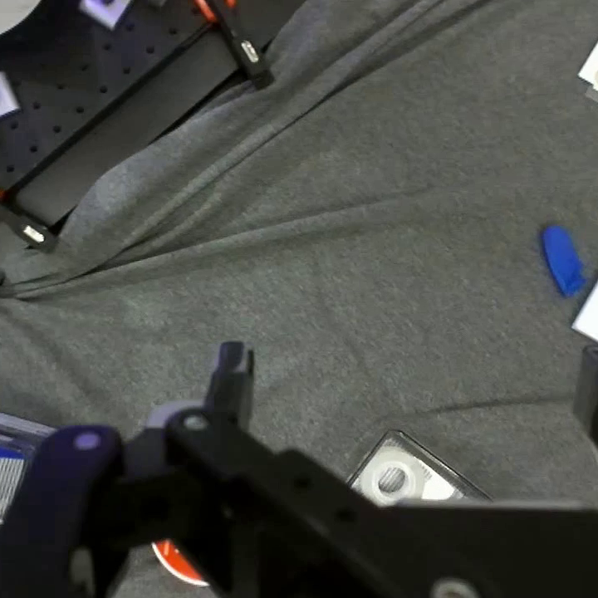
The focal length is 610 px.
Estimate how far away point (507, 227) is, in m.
0.530
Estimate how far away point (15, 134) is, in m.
0.517
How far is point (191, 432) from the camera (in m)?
0.111
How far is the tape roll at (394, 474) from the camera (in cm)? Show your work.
True span: about 5.5 cm
Edge pixels: (366, 465), (422, 493)
Apparent span = sqrt((422 - 366)^2 + (493 - 465)^2) = 63 px
Distance = focal length * true span / apparent span = 610 * 5.5 / 63 = 53.3 cm
